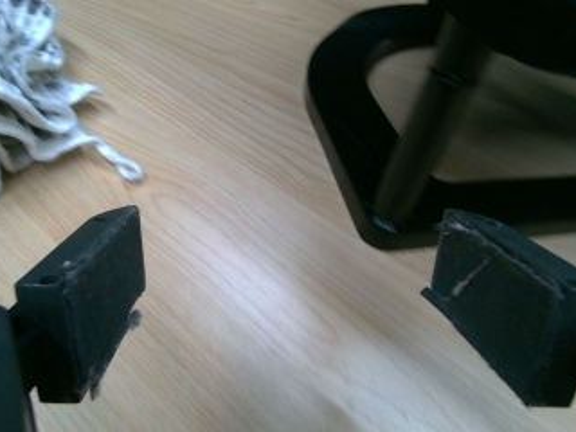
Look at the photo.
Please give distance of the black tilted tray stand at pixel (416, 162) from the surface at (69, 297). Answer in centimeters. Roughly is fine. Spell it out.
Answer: Twelve centimetres
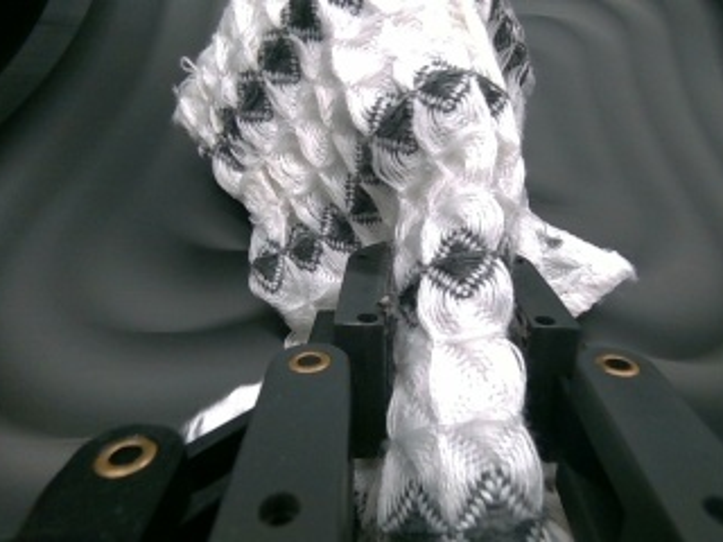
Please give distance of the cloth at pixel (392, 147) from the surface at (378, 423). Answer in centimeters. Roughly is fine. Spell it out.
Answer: Five centimetres
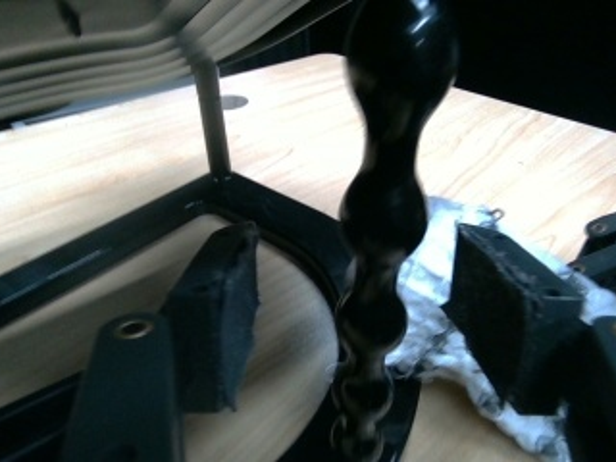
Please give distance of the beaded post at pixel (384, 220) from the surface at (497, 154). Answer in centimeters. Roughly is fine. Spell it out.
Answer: Thirty-six centimetres
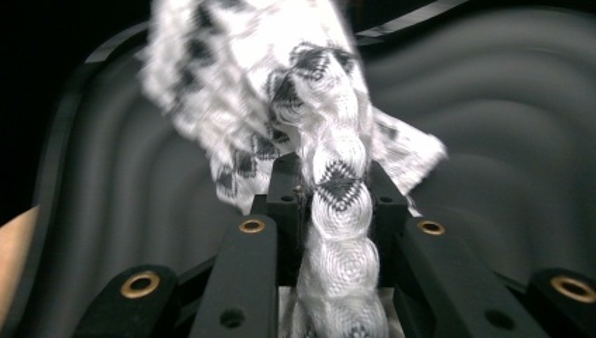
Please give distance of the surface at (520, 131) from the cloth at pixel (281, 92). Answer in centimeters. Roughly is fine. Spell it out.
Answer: Fourteen centimetres
